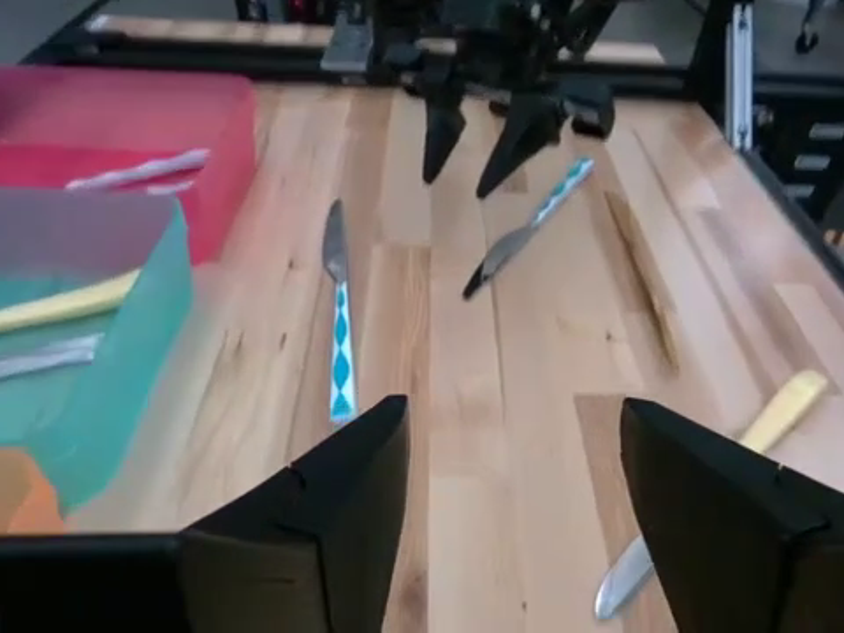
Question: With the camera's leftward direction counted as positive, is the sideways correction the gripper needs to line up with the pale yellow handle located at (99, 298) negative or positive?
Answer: positive

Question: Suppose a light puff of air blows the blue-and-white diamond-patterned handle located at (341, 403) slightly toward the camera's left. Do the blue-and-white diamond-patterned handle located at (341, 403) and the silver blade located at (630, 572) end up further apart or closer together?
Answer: further apart

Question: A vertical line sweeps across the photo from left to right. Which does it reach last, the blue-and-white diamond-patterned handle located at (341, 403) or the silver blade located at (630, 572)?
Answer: the silver blade

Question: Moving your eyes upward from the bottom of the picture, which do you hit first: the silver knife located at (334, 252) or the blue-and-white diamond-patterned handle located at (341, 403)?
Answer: the blue-and-white diamond-patterned handle

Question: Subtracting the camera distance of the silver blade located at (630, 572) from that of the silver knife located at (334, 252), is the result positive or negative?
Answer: positive

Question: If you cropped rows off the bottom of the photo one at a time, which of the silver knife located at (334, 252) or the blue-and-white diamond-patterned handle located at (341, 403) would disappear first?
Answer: the blue-and-white diamond-patterned handle

